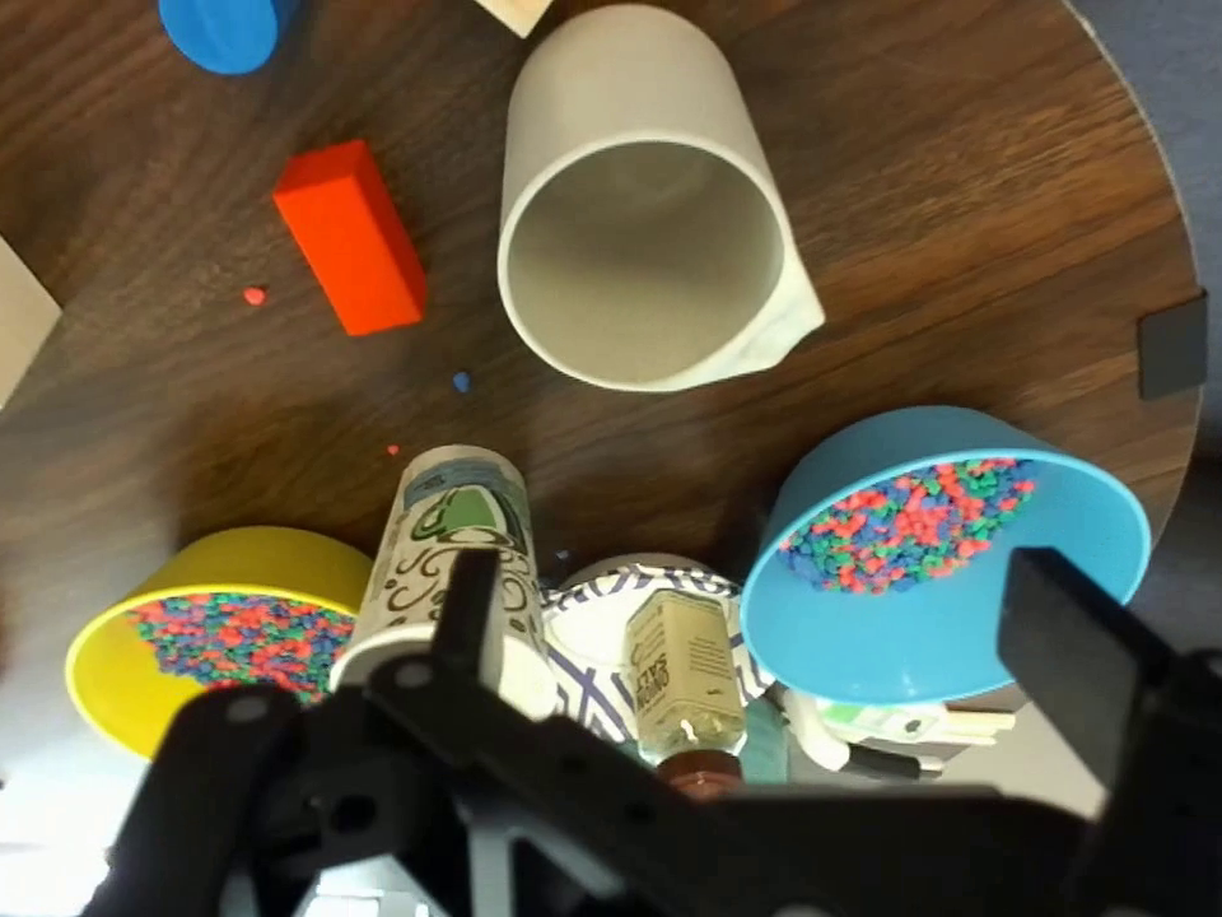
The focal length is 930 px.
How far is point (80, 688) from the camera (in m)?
0.442
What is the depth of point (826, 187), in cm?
34.7
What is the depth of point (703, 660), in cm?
44.7
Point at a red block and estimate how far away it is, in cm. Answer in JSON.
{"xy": [335, 201], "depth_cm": 31.4}
